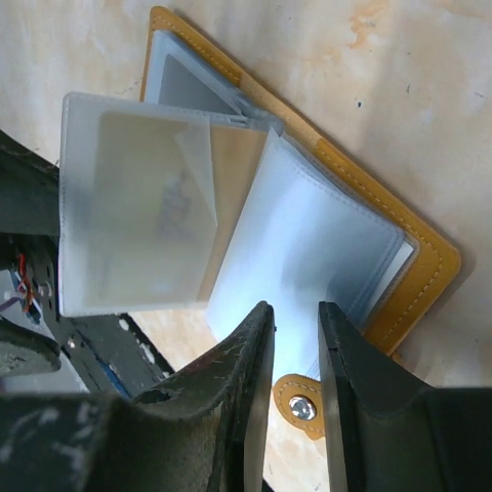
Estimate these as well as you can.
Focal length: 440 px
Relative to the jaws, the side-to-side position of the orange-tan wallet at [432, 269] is 3.8 cm right.
